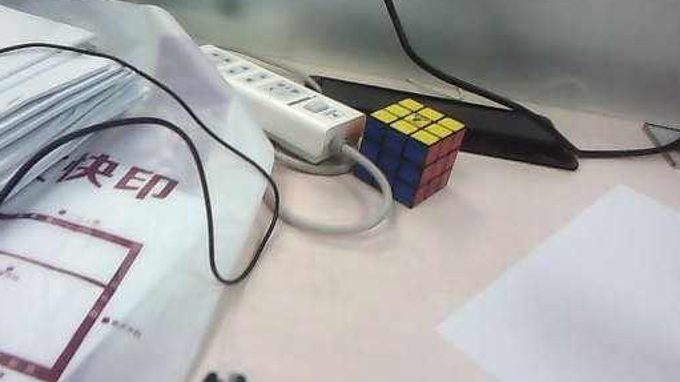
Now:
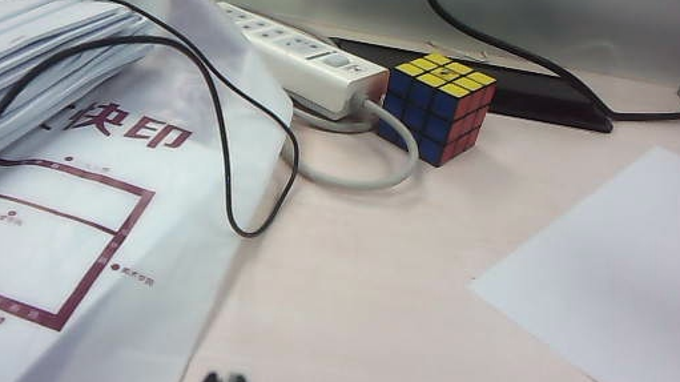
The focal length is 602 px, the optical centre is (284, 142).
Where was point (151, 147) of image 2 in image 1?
[139, 198]
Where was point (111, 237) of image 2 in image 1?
[101, 290]
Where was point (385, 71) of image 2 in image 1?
[362, 115]
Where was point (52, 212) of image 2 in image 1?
[47, 266]
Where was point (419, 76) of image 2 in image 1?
[393, 123]
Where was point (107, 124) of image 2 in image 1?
[98, 175]
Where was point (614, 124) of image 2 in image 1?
[580, 161]
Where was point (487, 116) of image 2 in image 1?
[459, 156]
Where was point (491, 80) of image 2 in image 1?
[461, 126]
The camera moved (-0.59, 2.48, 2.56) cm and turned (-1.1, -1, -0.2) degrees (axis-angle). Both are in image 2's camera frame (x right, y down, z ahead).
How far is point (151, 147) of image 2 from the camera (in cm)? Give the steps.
In image 1: (139, 198)
Lens distortion: small
Corrected for the turn = (139, 198) rotated by (1.1, 1, 0.2) degrees = (150, 186)
Shift in y = 186 − 147 = 39 px
Pixels from centre = 186 − 142 = 44 px
Depth = (focal length × move down − pixels from centre × move ahead) / shift = (602 × 2.48 − 44 × 2.56) / 39 = (1492.96 − 112.64) / 39 = 1380.32 / 39 = 35.4 cm
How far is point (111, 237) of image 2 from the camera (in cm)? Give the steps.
In image 1: (101, 290)
Lens distortion: small
Corrected for the turn = (101, 290) rotated by (1.1, 1, 0.2) degrees = (113, 276)
Shift in y = 276 − 237 = 39 px
Pixels from centre = 276 − 142 = 134 px
Depth = (focal length × move down − pixels from centre × move ahead) / shift = (602 × 2.48 − 134 × 2.56) / 39 = (1492.96 − 343.04) / 39 = 1149.92 / 39 = 29.5 cm
